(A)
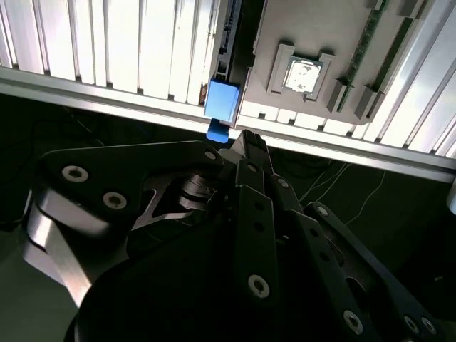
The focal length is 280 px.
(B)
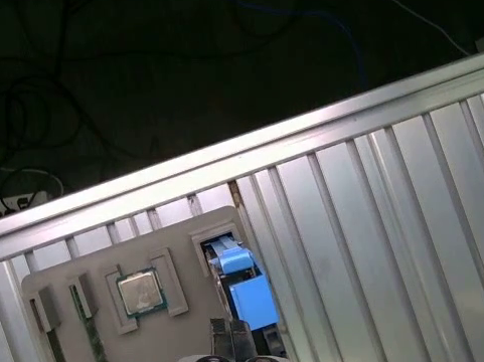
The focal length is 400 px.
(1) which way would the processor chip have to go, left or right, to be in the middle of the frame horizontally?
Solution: right
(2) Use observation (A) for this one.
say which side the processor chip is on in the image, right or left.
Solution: right
